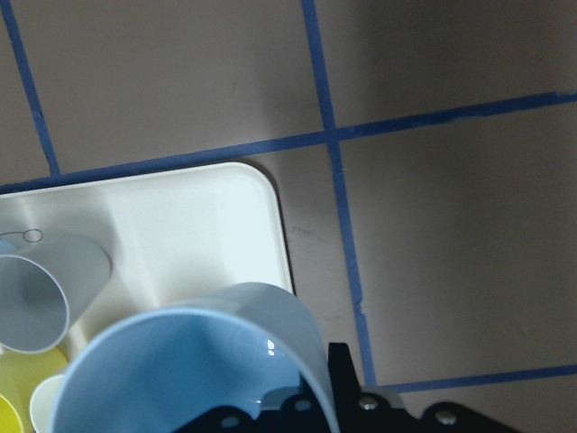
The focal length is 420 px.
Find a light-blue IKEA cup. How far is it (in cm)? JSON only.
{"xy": [237, 343], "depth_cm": 19.8}
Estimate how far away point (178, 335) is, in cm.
18.2
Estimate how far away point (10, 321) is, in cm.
31.3
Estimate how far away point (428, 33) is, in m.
0.318
